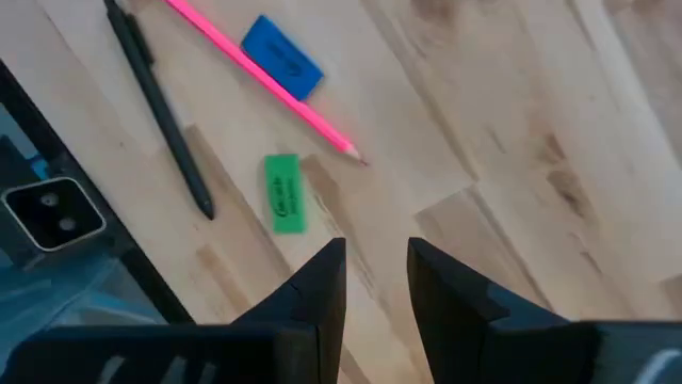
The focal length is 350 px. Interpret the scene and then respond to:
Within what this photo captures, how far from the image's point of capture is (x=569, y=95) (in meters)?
0.18

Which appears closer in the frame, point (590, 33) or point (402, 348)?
point (590, 33)

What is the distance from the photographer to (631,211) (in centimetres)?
18.7

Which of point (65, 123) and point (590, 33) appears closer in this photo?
point (590, 33)

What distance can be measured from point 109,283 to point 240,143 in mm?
161

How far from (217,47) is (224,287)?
15.9 cm

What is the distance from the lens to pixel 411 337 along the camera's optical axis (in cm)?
22.9

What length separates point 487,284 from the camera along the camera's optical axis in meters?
0.07

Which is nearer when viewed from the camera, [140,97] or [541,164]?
[541,164]

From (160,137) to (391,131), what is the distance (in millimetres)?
150

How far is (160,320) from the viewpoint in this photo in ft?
0.86

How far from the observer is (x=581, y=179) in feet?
0.61

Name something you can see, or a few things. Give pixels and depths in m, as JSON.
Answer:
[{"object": "green eraser", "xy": [283, 192], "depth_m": 0.216}, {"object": "black pen", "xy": [160, 101], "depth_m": 0.213}, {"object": "pink pencil", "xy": [261, 78], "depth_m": 0.197}, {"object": "blue eraser", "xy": [283, 56], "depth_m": 0.193}]

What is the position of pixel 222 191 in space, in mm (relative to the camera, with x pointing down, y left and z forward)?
(-1, 82, 226)

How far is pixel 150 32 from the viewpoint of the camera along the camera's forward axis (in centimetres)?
20.7

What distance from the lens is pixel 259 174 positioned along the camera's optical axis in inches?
8.59

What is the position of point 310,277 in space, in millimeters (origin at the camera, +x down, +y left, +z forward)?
(19, 8, 76)

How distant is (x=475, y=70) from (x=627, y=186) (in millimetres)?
102
